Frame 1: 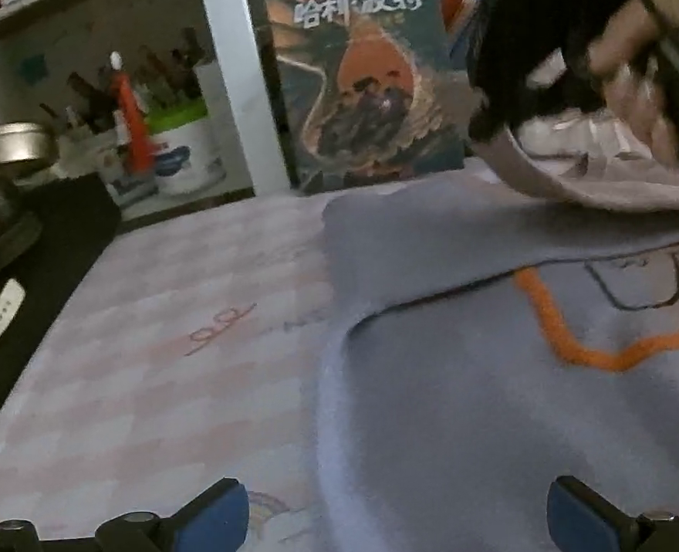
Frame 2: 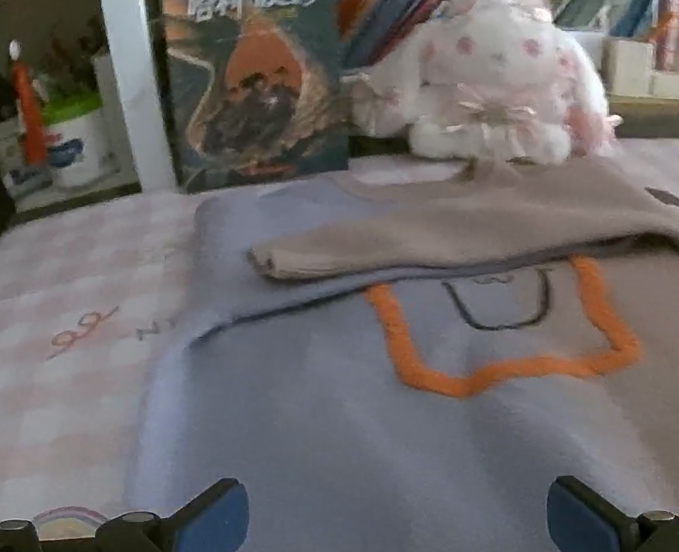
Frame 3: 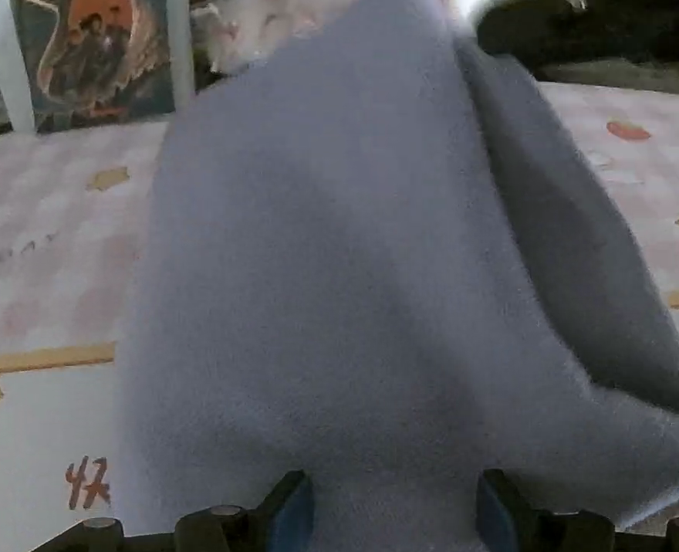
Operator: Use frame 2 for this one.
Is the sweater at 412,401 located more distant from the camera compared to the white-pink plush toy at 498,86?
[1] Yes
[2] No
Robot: [2]
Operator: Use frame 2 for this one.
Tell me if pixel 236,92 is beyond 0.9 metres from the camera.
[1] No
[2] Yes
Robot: [1]
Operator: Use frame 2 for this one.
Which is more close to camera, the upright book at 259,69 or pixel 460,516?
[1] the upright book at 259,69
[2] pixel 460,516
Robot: [2]
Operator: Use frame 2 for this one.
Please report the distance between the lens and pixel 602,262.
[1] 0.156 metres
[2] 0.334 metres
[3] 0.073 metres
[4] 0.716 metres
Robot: [2]
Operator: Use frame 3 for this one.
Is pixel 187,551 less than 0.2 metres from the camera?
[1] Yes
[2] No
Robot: [1]
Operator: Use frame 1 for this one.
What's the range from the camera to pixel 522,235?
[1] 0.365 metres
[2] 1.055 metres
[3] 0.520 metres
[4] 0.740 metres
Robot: [1]
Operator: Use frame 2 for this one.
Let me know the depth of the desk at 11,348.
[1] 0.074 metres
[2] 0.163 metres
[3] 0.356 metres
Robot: [3]
